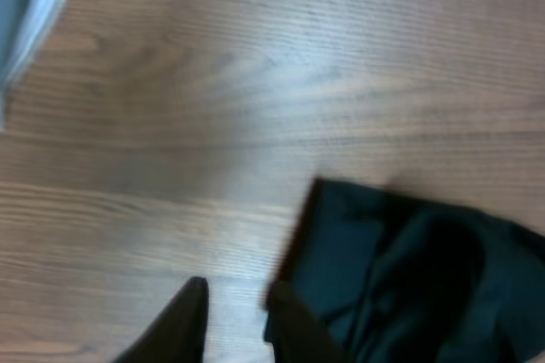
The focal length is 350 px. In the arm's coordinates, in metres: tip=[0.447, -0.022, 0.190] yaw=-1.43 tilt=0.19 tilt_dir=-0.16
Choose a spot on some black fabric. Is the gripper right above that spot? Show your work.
Black fabric: at (430, 282)
Where the gripper would land: (226, 148)
Error right in the picture ≈ 0.174 m
Error up in the picture ≈ -0.111 m
Picture right, in the arm's axes = (cos(yaw), sin(yaw)) = (cos(-1.43), sin(-1.43)) = (0.140, -0.990)
Picture up, in the arm's axes = (-sin(yaw), cos(yaw)) = (0.990, 0.140)
Move = error right × picture right + error up × picture up = 0.174 × (0.140, -0.990) + (-0.111) × (0.990, 0.140) = (-0.086, -0.188) m
Target = tip + move = (0.447, -0.022) + (-0.086, -0.188) = (0.361, -0.210) m
Length of the move = √((-0.086)² + (-0.188)²) = 0.207 m
Lined up (within 0.02 m)? 0.207 ≥ 0.02, so no
